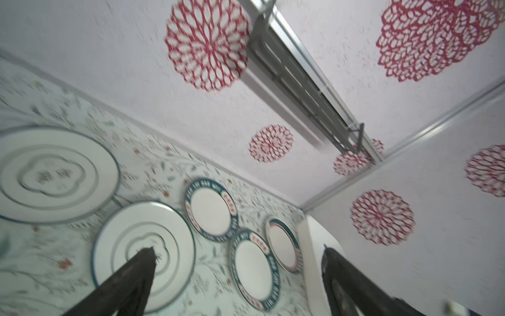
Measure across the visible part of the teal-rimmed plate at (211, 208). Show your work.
Physical size ≈ 17.0 cm
Opposite edges: (199, 179), (222, 241)
Size in the image = √((222 - 199)² + (241 - 179)²) = 66 px
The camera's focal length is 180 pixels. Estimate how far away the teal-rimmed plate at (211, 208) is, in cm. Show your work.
Depth = focal length · physical size / size in the image = 180 · 17.0 / 66 = 46.4 cm
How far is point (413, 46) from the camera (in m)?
0.48
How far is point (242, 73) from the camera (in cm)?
47.1
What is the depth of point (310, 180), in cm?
82.2
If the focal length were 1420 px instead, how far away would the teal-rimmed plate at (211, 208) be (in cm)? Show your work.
Depth = focal length · physical size / size in the image = 1420 · 17.0 / 66 = 365.8 cm
